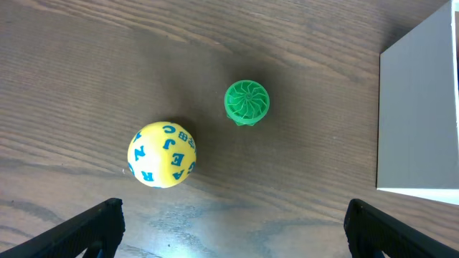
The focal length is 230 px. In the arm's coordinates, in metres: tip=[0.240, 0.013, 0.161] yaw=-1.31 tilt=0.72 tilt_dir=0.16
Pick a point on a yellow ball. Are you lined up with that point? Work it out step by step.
Yellow ball: at (161, 151)
Spot straight below the gripper: (216, 199)
Error right in the picture ≈ -0.052 m
Error up in the picture ≈ 0.042 m
Picture right, in the arm's axes = (cos(yaw), sin(yaw)) = (cos(-1.31), sin(-1.31)) = (0.258, -0.966)
Picture up, in the arm's axes = (-sin(yaw), cos(yaw)) = (0.966, 0.258)
Move = error right × picture right + error up × picture up = -0.052 × (0.258, -0.966) + 0.042 × (0.966, 0.258) = (0.027, 0.061) m
New position = tip + move = (0.240, 0.013) + (0.027, 0.061) = (0.267, 0.074) m
Length of the move = √(0.027² + 0.061²) = 0.067 m
Lined up (within 0.02 m)? 0.067 ≥ 0.02, so no
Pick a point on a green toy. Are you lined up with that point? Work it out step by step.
Green toy: at (246, 96)
Spot straight below the gripper: (216, 199)
Error right in the picture ≈ 0.029 m
Error up in the picture ≈ 0.112 m
Picture right, in the arm's axes = (cos(yaw), sin(yaw)) = (cos(-1.31), sin(-1.31)) = (0.258, -0.966)
Picture up, in the arm's axes = (-sin(yaw), cos(yaw)) = (0.966, 0.258)
Move = error right × picture right + error up × picture up = 0.029 × (0.258, -0.966) + 0.112 × (0.966, 0.258) = (0.116, 0.001) m
New position = tip + move = (0.240, 0.013) + (0.116, 0.001) = (0.356, 0.014) m
Length of the move = √(0.116² + 0.001²) = 0.116 m
Lined up (within 0.02 m)? 0.116 ≥ 0.02, so no
